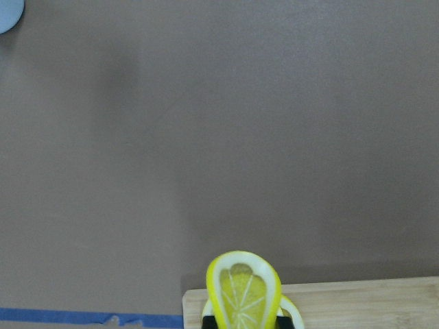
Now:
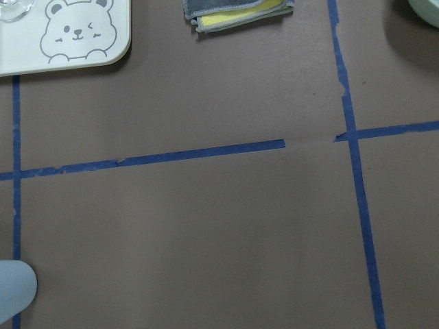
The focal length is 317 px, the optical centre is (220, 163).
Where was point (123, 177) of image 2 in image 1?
out of view
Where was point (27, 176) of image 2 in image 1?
out of view
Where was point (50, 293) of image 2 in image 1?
[39, 19]
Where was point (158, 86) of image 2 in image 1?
out of view
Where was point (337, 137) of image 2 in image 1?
out of view
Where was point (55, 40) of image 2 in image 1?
out of view
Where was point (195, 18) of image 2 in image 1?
out of view
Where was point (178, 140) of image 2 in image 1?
out of view
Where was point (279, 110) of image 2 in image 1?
out of view
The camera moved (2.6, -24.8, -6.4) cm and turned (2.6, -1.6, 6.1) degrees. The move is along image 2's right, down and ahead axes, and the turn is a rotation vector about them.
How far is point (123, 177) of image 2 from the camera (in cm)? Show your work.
Match in image 1: out of view, so can't triangulate
Depth by eye ≈ 36.8 cm
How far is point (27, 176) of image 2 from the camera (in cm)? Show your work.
Match in image 1: out of view, so can't triangulate
Depth by eye ≈ 38.3 cm
